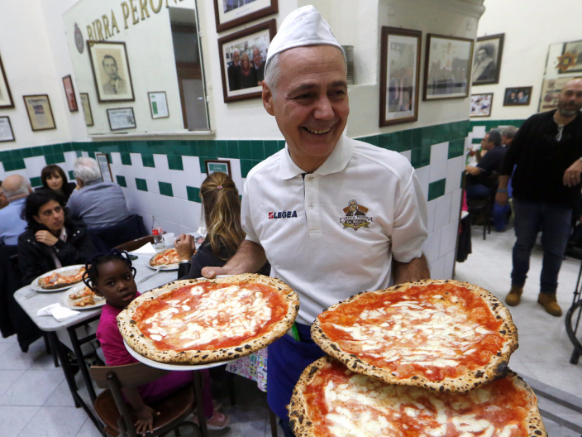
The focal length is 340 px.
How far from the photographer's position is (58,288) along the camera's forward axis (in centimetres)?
204

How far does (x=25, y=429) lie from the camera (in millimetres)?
2077

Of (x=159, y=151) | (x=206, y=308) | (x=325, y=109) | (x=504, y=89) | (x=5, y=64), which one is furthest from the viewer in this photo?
(x=504, y=89)

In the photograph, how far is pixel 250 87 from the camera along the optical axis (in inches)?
80.7

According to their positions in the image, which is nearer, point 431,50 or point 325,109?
point 325,109

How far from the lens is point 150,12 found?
261 centimetres

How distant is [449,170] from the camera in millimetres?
2688

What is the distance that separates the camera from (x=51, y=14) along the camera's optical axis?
371 centimetres

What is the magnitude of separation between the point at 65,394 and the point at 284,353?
85.1 inches

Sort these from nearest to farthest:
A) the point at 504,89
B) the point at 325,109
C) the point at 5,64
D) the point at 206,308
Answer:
1. the point at 325,109
2. the point at 206,308
3. the point at 5,64
4. the point at 504,89

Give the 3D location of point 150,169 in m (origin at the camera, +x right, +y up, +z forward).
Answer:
(-1.37, 0.48, 3.18)

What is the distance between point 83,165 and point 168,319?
2.79 metres

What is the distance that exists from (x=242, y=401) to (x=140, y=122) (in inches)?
102

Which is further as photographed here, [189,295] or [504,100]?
[504,100]

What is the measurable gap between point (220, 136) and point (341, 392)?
1930mm

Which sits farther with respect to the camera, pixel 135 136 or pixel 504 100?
pixel 504 100

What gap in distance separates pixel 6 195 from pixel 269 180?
3386 mm

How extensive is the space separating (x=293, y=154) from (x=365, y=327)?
0.61 m

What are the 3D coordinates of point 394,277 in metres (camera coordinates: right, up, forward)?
(0.38, -0.22, 1.32)

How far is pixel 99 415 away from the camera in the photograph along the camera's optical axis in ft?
5.40

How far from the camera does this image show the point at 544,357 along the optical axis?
8.89ft

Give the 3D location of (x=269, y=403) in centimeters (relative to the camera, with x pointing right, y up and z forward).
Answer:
(-10, -78, 144)

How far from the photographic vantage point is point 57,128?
4187 millimetres
